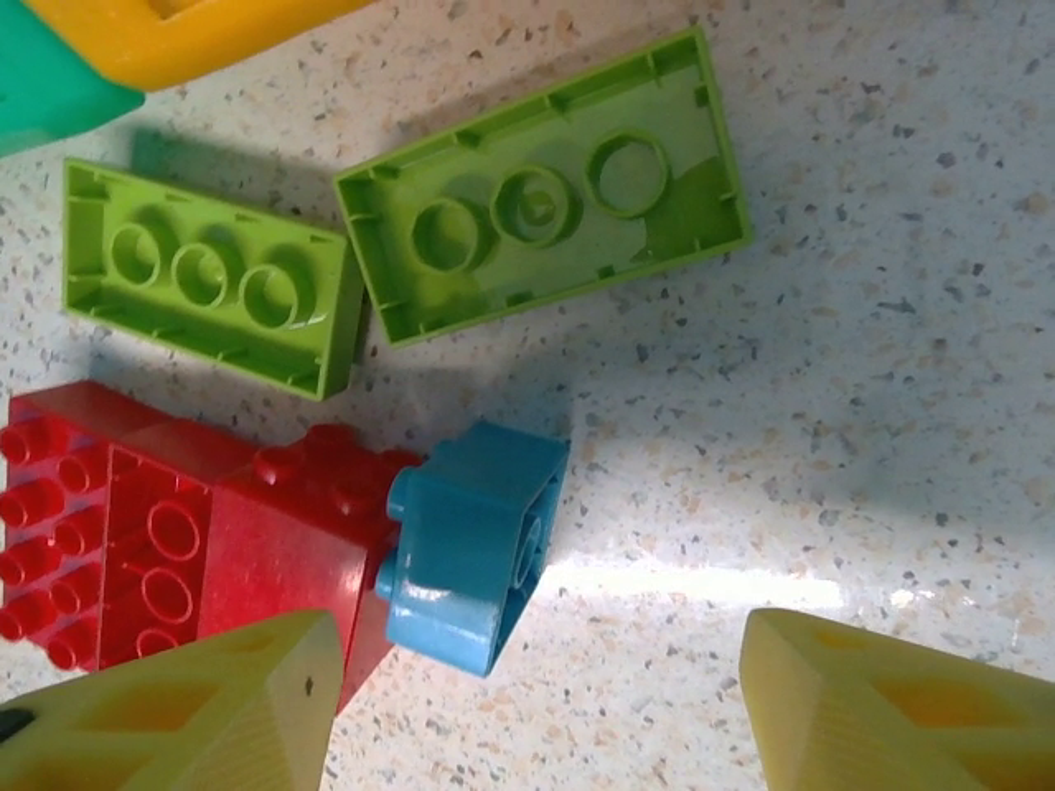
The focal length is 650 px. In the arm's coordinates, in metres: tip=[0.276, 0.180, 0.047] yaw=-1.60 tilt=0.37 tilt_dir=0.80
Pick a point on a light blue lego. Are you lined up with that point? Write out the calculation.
Light blue lego: at (473, 510)
Spot straight below the gripper: (591, 536)
Offset right in the picture ≈ -0.012 m
Offset up in the picture ≈ 0.017 m
Picture right, in the arm's axes = (cos(yaw), sin(yaw)) = (cos(-1.60), sin(-1.60)) = (-0.029, -1.000)
Picture up, in the arm's axes = (-sin(yaw), cos(yaw)) = (1.000, -0.029)
Move = offset right × picture right + offset up × picture up = -0.012 × (-0.029, -1.000) + 0.017 × (1.000, -0.029) = (0.017, 0.012) m
New position = tip + move = (0.276, 0.180) + (0.017, 0.012) = (0.293, 0.192) m
Distance to move = √(0.017² + 0.012²) = 0.021 m
Lined up (within 0.02 m)? 0.021 ≥ 0.02, so no
